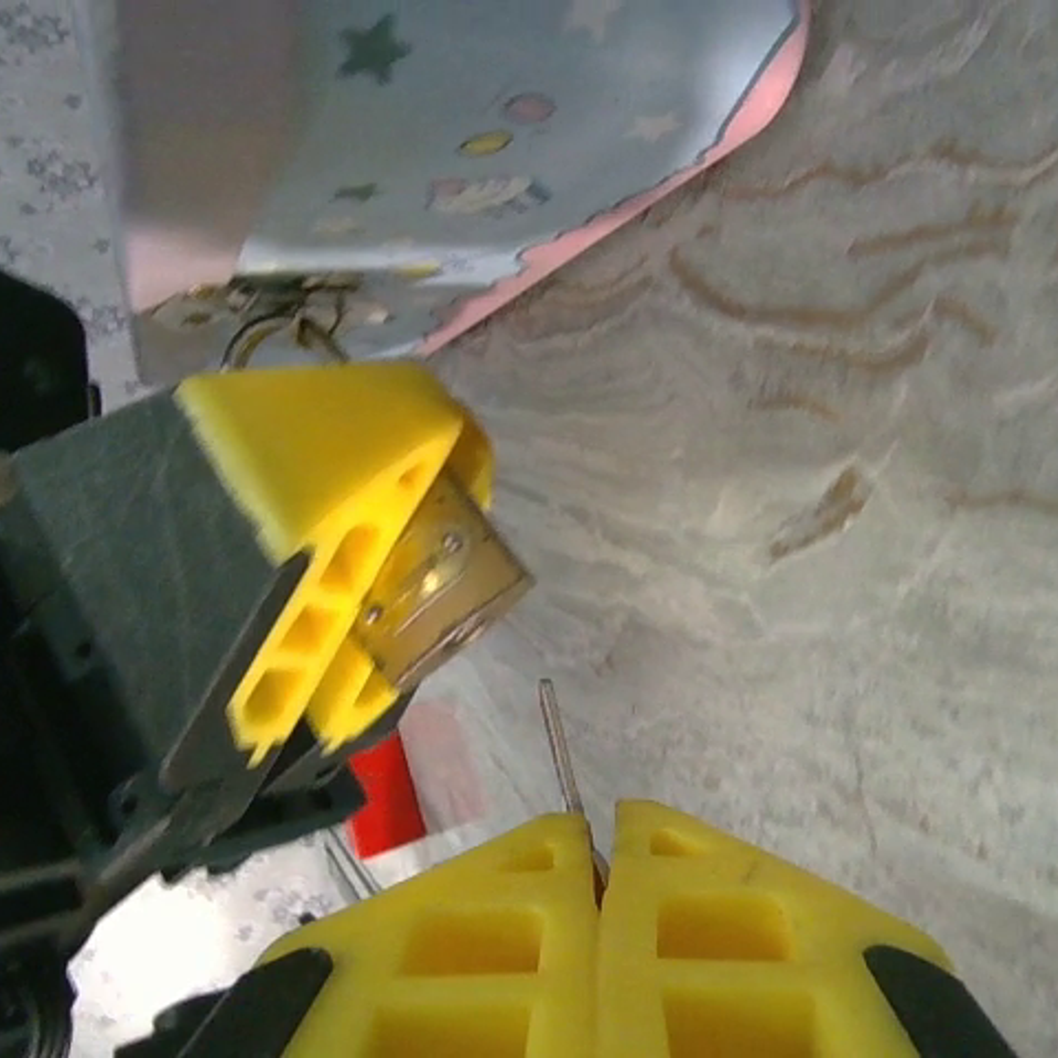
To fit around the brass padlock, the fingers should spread 2.0 cm.
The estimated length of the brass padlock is 2.9 cm.
